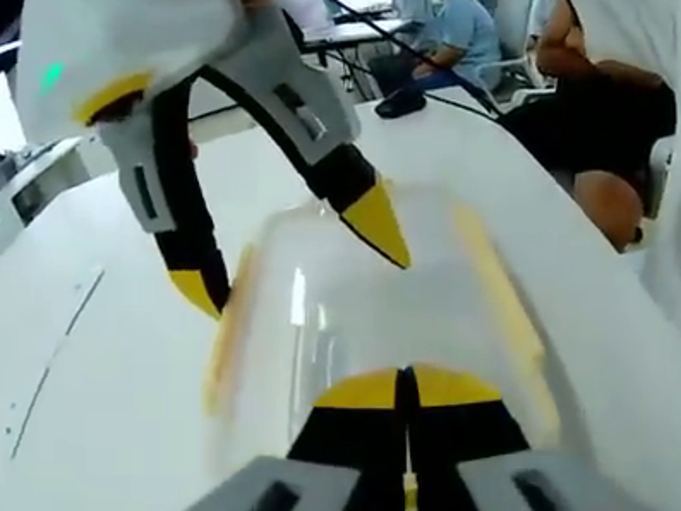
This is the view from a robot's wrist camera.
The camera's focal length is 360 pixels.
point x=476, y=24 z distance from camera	1.35 meters
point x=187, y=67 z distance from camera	0.09 meters
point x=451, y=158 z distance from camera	0.42 meters
